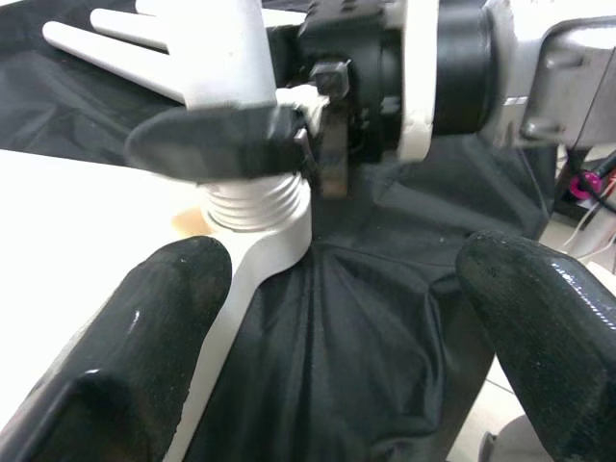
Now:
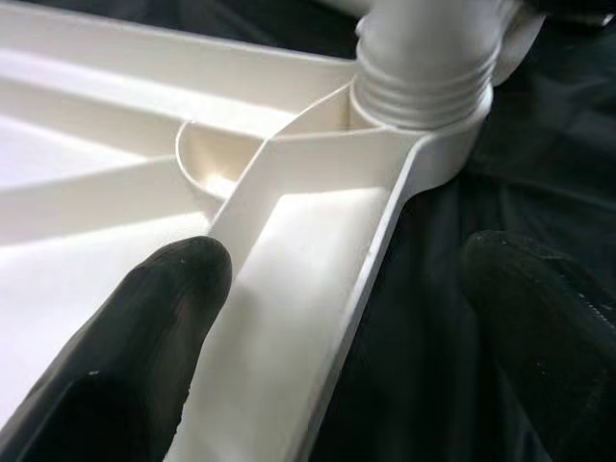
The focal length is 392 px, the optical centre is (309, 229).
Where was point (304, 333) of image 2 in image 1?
hidden
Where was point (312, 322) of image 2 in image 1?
hidden
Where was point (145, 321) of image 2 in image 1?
on the gripper
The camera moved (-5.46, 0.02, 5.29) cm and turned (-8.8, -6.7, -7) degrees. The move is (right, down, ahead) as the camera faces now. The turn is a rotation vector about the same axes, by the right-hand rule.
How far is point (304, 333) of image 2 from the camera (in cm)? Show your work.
Match in image 1: hidden, so can't triangulate
Depth by eye ≈ 13.8 cm
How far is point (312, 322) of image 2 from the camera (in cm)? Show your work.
Match in image 1: hidden, so can't triangulate
Depth by eye ≈ 14.0 cm
